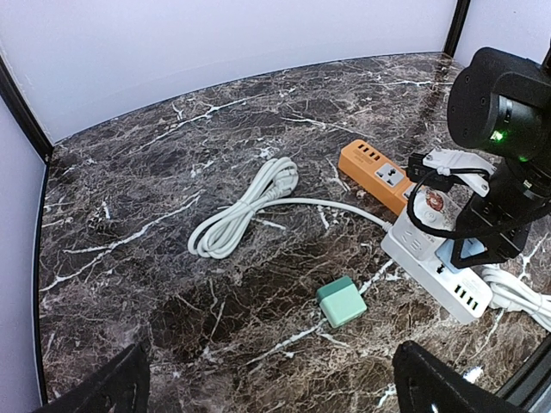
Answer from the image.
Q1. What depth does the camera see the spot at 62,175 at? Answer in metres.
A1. 0.457

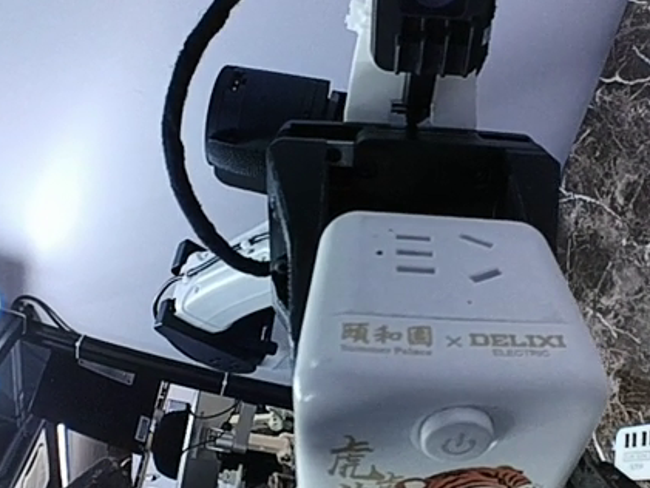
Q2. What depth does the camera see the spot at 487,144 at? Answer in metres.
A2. 0.174

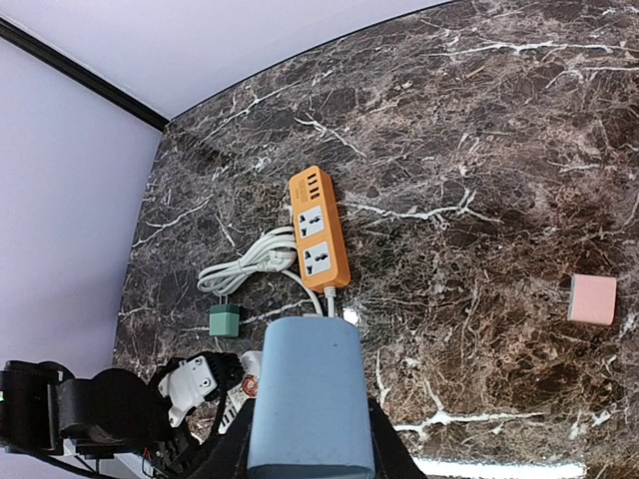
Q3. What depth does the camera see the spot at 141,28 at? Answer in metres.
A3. 0.563

